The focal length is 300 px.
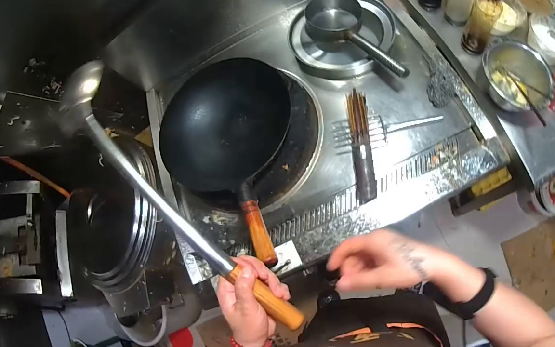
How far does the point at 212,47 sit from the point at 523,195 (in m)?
1.56

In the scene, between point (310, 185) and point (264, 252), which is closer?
point (264, 252)

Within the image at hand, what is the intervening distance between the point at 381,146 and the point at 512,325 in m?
0.55

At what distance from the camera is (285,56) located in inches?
35.18

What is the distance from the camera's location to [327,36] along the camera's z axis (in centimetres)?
75.9

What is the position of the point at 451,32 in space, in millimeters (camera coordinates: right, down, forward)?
(456, -402, 645)

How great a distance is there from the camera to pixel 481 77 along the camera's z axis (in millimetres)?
587

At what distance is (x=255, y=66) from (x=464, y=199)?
101.6 centimetres

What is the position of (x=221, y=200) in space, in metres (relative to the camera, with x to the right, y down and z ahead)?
(-0.139, 0.066, 0.727)

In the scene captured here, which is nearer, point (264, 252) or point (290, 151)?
point (264, 252)

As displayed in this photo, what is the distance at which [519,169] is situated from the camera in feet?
1.75

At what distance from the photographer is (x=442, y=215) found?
129.8 cm

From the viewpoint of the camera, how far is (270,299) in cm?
34.5

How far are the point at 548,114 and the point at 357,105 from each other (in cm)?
51.3

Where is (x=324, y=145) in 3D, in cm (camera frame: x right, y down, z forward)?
(12.0, -7.3, 75.9)

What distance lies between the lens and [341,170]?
72.7 cm

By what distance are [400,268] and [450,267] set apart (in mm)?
60

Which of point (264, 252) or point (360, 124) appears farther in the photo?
point (360, 124)

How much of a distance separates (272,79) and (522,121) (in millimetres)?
630

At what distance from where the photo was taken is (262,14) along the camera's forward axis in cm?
92.3

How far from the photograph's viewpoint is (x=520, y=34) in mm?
572
